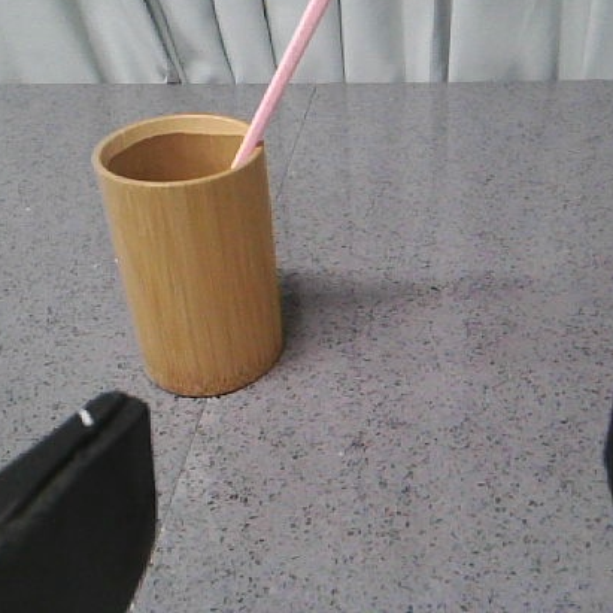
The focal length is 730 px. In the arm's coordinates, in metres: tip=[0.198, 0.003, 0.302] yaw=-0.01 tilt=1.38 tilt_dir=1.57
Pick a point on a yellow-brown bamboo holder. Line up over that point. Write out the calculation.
Yellow-brown bamboo holder: at (194, 257)
Spot straight below the gripper: below the picture
Error right in the picture: about -0.090 m
Error up in the picture: about 0.211 m
Picture right, in the arm's axes = (cos(yaw), sin(yaw)) = (cos(-0.01), sin(-0.01)) = (1.000, -0.010)
Picture up, in the arm's axes = (-sin(yaw), cos(yaw)) = (0.010, 1.000)
Move = error right * picture right + error up * picture up = -0.090 * (1.000, -0.010) + 0.211 * (0.010, 1.000) = (-0.088, 0.212) m
Target = tip + move = (0.198, 0.003) + (-0.088, 0.212) = (0.110, 0.215) m
Length of the move = sqrt((-0.088)^2 + 0.212^2) = 0.230 m
Already lined up (within 0.02 m)? 0.230 >= 0.02, so no
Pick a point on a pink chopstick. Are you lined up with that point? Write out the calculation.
Pink chopstick: at (284, 72)
Spot straight below the gripper: below the picture
Error right in the picture: about -0.040 m
Error up in the picture: about 0.247 m
Picture right, in the arm's axes = (cos(yaw), sin(yaw)) = (cos(-0.01), sin(-0.01)) = (1.000, -0.010)
Picture up, in the arm's axes = (-sin(yaw), cos(yaw)) = (0.010, 1.000)
Move = error right * picture right + error up * picture up = -0.040 * (1.000, -0.010) + 0.247 * (0.010, 1.000) = (-0.038, 0.247) m
Target = tip + move = (0.198, 0.003) + (-0.038, 0.247) = (0.160, 0.250) m
Length of the move = sqrt((-0.038)^2 + 0.247^2) = 0.250 m
Lined up (within 0.02 m)? 0.250 >= 0.02, so no
